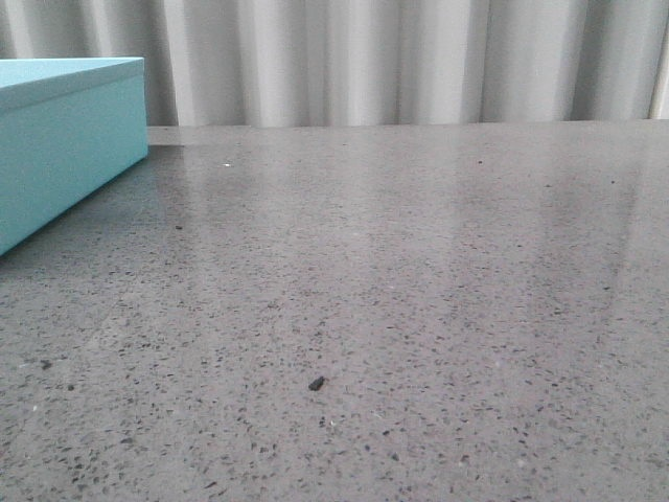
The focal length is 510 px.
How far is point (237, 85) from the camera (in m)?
0.783
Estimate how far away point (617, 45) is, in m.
0.705
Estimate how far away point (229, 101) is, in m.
0.765
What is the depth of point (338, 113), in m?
0.786
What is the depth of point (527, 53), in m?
0.714
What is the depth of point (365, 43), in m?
0.679
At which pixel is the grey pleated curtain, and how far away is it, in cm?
(207, 62), 71.7 cm
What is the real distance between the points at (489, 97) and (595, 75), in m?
0.149
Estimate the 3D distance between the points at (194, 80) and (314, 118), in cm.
17.9
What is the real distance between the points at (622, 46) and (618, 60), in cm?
1.8
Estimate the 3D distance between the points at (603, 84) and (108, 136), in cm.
66.0
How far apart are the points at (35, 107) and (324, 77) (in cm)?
49.3
